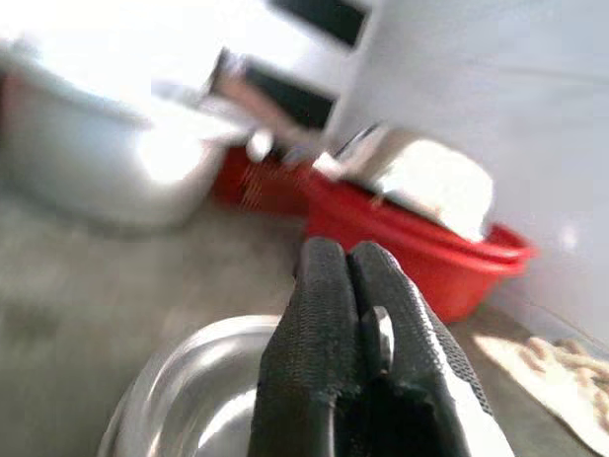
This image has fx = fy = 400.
The z-distance from the camera to point 76,442 is 17 cm.
In the real scene, point 82,332 and point 2,338 are separated by 4 cm, point to point.
The distance between the lens and point 2,338 is 20 cm.
Between point 318,46 and point 74,102, the object deeper in the scene is point 318,46.
The estimated distance from point 76,442 to point 533,318 is 53 cm.
